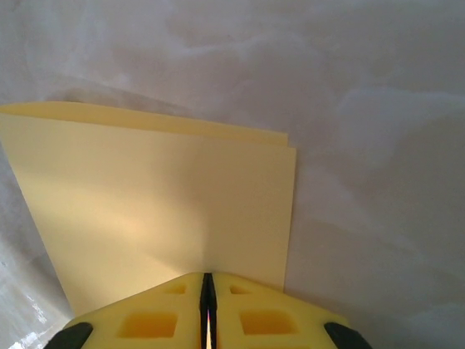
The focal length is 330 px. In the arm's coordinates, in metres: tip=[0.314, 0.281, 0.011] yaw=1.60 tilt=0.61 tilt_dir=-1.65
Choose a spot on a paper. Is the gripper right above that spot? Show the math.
Paper: pixel (158, 203)
Spot straight below the gripper: (211, 286)
Offset right in the picture ≈ -0.014 m
Offset up in the picture ≈ 0.025 m
Picture right, in the arm's axes = (cos(yaw), sin(yaw)) = (cos(1.60), sin(1.60)) = (-0.029, 1.000)
Picture up, in the arm's axes = (-sin(yaw), cos(yaw)) = (-1.000, -0.029)
Move = offset right × picture right + offset up × picture up = -0.014 × (-0.029, 1.000) + 0.025 × (-1.000, -0.029) = (-0.025, -0.015) m
Target = tip + move = (0.314, 0.281) + (-0.025, -0.015) = (0.289, 0.266) m
Distance to move = √((-0.025)² + (-0.015)²) = 0.029 m
Lined up (within 0.02 m)? 0.029 ≥ 0.02, so no
